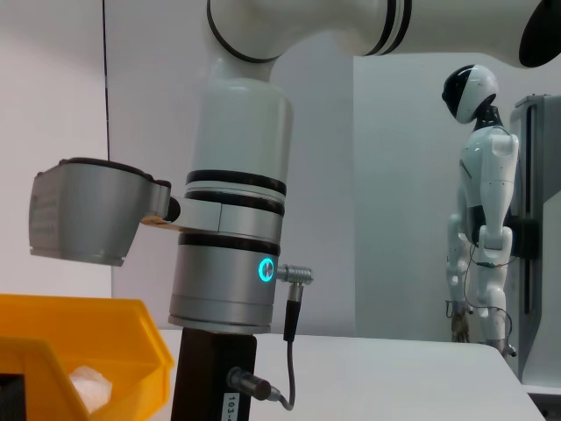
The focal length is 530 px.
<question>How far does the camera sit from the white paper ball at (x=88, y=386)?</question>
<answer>50 cm</answer>
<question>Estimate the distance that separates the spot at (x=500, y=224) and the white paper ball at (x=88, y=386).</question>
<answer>156 cm</answer>
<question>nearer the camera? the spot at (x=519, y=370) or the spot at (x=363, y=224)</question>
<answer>The spot at (x=519, y=370)</answer>
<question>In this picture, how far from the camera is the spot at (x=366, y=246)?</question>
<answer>274 cm</answer>
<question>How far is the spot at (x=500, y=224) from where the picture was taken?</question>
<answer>176 cm</answer>
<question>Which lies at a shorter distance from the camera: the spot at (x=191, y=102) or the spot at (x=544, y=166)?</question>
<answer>The spot at (x=191, y=102)</answer>
